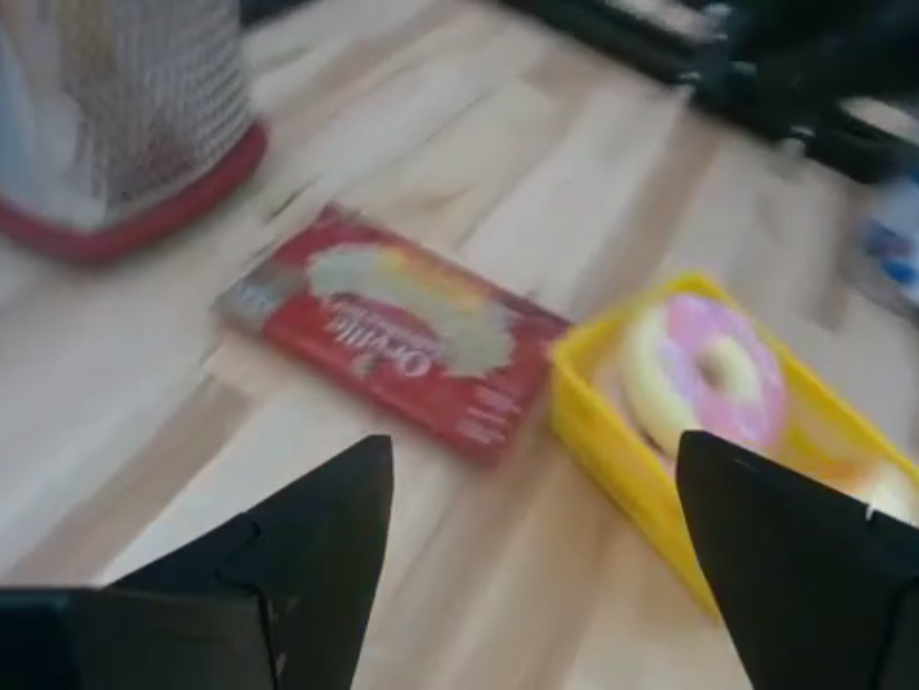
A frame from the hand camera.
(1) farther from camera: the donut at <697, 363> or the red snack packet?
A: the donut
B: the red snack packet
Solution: B
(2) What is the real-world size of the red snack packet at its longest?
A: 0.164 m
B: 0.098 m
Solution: A
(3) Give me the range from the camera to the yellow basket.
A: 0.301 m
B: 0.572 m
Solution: A
